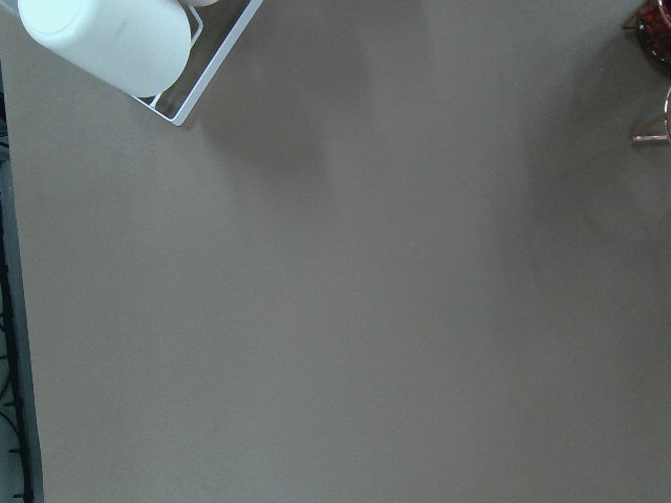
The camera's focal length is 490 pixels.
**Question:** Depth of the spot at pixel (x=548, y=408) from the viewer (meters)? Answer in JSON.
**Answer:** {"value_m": 0.38}

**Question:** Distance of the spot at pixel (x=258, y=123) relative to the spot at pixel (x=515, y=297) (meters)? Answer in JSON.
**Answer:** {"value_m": 0.26}

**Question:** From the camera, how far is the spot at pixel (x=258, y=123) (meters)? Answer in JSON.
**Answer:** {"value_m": 0.42}

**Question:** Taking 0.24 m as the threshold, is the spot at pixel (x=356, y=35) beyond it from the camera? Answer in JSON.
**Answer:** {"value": true}

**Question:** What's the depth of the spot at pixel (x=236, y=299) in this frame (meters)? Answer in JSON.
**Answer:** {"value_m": 0.42}

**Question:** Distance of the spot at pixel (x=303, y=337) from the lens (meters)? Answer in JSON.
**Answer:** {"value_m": 0.41}

